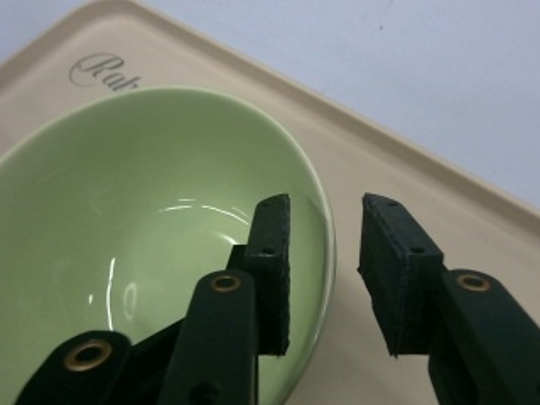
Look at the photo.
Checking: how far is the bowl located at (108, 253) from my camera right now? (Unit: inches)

about 5.7 in

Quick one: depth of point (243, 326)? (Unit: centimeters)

about 5.7 cm

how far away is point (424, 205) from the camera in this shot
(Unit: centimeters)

about 15.8 cm

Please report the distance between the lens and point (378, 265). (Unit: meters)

about 0.085 m

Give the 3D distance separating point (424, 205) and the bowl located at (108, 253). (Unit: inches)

about 5.2 in

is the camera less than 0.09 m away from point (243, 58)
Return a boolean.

false

